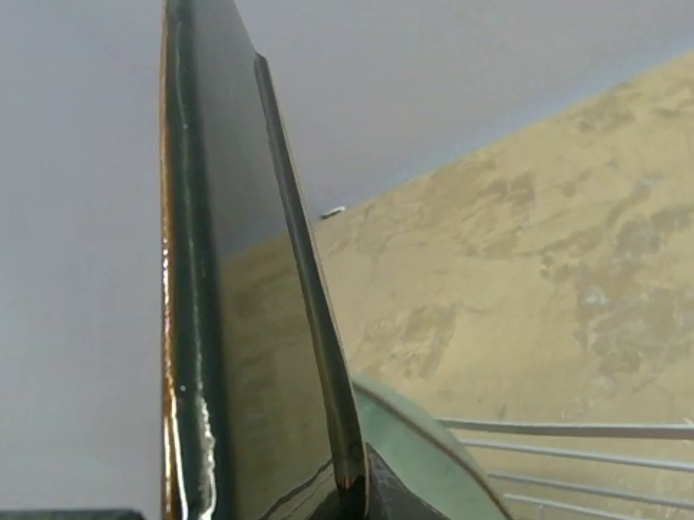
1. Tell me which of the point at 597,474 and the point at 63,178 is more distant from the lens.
point at 63,178
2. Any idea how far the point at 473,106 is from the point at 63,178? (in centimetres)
51.8
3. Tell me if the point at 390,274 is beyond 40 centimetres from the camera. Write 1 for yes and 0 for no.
1
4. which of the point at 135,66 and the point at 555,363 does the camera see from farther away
point at 135,66
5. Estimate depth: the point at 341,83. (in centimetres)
74.6
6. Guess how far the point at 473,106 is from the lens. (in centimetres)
69.7
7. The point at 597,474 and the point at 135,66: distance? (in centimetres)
77.2
